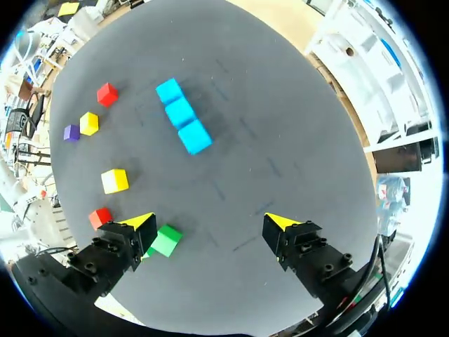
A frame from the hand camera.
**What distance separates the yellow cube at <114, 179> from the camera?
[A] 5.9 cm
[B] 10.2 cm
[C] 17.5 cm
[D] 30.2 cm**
C

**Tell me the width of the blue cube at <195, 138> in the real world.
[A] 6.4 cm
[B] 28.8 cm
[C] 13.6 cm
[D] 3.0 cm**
D

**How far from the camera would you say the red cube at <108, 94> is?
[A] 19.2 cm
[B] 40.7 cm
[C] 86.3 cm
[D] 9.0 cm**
A

